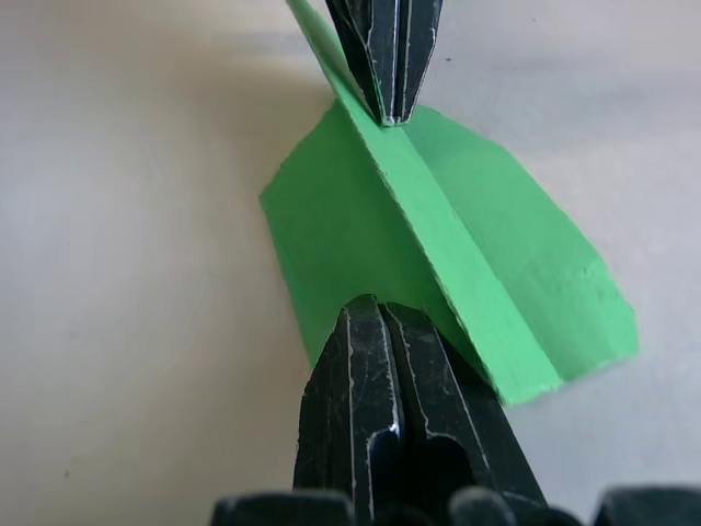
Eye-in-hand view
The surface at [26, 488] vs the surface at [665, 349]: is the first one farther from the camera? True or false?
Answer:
false
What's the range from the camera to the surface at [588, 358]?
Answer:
4.2 in
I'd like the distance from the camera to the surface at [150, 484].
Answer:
3.5 in
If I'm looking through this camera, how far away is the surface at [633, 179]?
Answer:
5.5 in
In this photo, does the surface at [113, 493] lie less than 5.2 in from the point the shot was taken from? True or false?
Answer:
true
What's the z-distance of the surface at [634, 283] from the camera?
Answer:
4.6 in
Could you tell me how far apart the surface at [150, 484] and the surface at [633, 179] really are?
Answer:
6.4 in
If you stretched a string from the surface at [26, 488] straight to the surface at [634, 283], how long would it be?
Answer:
6.1 in
